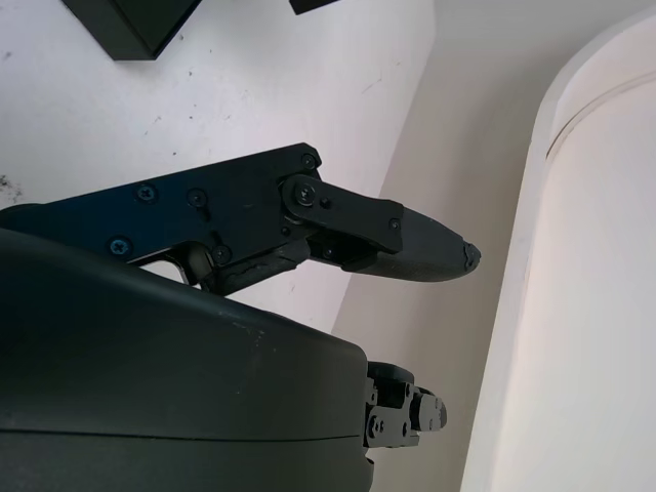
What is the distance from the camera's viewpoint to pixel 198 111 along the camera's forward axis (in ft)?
1.052

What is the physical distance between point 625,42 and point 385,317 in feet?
2.661

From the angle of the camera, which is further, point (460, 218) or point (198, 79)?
point (460, 218)

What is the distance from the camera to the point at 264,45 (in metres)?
0.379

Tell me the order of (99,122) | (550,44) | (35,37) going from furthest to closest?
(550,44)
(99,122)
(35,37)

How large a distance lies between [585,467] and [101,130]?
87.9 cm

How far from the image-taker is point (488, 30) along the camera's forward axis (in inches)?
44.57

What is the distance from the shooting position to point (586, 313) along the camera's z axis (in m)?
0.813

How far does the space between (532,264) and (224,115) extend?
77.1cm

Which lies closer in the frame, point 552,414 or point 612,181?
point 552,414

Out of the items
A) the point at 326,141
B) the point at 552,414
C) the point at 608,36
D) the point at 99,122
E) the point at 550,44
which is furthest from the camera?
the point at 550,44

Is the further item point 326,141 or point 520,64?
point 520,64

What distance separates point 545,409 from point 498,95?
828mm

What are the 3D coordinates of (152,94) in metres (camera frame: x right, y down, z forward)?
(-0.128, -0.106, 0.279)

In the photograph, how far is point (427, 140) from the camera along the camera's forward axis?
1.158 m

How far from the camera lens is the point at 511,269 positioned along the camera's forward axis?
2.413 ft

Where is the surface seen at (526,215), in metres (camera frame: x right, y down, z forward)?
(0.362, -0.060, 0.765)

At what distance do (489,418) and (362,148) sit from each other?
0.484 metres

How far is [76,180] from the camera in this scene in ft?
0.796

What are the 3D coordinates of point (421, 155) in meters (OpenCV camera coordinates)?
(0.244, -0.263, 1.151)

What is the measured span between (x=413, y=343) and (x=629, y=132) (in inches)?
28.19

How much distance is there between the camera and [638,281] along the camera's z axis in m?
0.805

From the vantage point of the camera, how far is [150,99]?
27.9 centimetres
